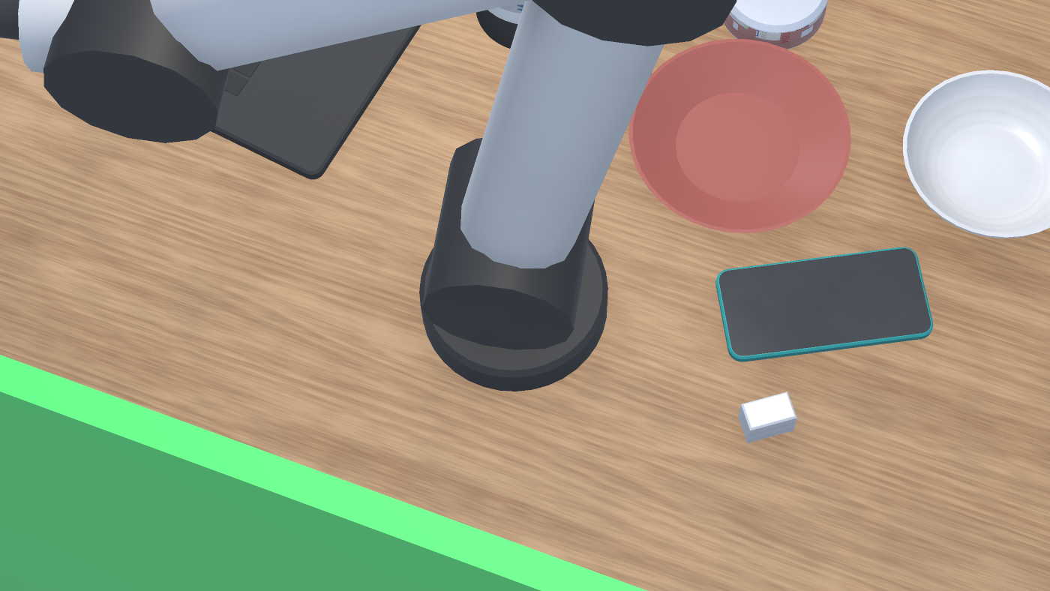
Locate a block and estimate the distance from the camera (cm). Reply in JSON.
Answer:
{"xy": [767, 417], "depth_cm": 141.8}

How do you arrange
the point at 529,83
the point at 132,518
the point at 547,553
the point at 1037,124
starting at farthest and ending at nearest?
the point at 1037,124 > the point at 547,553 > the point at 132,518 > the point at 529,83

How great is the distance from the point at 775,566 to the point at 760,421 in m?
0.10

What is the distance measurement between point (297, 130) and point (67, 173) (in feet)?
0.59

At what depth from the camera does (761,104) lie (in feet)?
5.09

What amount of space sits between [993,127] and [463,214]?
1.489 ft

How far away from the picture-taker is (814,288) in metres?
1.48

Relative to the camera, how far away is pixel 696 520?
1.42m

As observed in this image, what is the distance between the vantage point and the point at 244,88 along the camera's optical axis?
61.29 inches

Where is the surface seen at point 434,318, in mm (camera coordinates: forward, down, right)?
(1385, 16, -63)

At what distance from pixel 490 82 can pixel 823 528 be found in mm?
437

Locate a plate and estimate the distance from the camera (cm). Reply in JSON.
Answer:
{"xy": [739, 136], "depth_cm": 154.0}

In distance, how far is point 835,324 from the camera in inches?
57.81

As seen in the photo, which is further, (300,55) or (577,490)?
(300,55)

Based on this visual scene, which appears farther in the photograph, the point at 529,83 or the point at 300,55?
the point at 300,55

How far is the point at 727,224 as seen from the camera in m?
1.49

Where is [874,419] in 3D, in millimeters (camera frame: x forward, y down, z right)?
(1446, 90, 253)

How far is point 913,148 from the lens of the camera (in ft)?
4.96

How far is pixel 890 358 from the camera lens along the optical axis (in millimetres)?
1465
